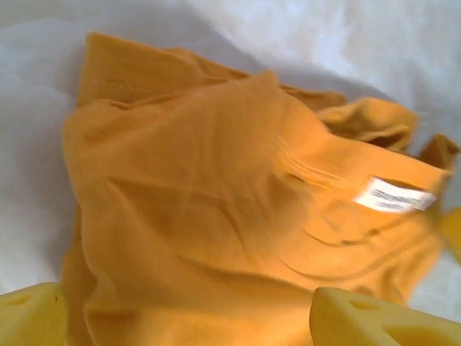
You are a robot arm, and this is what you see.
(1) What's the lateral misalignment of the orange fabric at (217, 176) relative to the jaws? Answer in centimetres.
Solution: right by 1.0 cm
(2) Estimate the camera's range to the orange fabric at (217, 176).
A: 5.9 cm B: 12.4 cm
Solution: B
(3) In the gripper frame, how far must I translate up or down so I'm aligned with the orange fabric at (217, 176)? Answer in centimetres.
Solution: up by 1.7 cm
